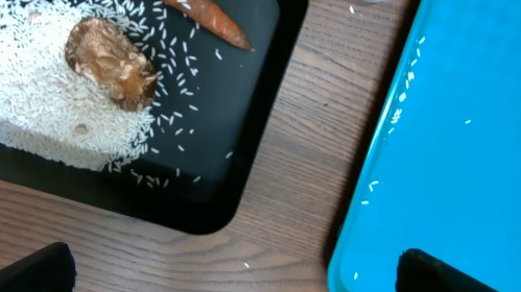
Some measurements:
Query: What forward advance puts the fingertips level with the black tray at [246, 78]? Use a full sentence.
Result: The along-axis distance from the fingertips to the black tray at [246, 78] works out to 17.8 centimetres.
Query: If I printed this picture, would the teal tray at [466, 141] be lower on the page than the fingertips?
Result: No.
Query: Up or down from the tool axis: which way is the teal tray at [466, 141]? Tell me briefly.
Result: Shift down.
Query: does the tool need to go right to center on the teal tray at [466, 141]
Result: yes
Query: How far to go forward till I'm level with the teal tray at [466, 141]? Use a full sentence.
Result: Ignoring sideways offset, the teal tray at [466, 141] is ahead of the fingertips along the tool axis by 17.7 centimetres.
